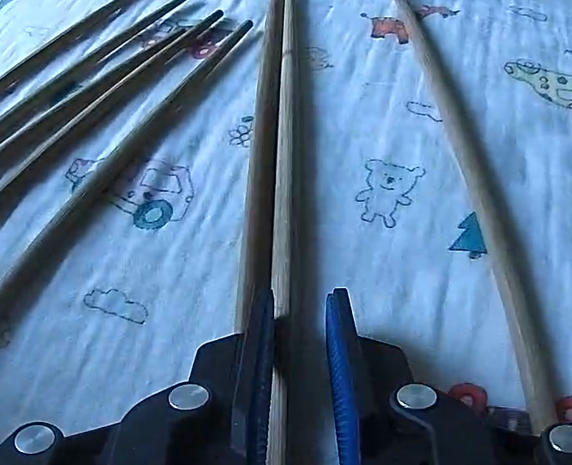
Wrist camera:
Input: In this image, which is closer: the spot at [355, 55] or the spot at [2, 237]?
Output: The spot at [2, 237]
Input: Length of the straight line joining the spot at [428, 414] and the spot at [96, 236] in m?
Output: 0.124 m
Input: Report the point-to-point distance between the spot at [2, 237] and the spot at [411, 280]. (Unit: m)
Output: 0.141 m
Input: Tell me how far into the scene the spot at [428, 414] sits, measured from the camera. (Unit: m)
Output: 0.073 m
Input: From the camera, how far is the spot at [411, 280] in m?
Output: 0.142 m
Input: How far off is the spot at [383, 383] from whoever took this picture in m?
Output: 0.084 m
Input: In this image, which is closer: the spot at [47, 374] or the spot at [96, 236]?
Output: The spot at [47, 374]
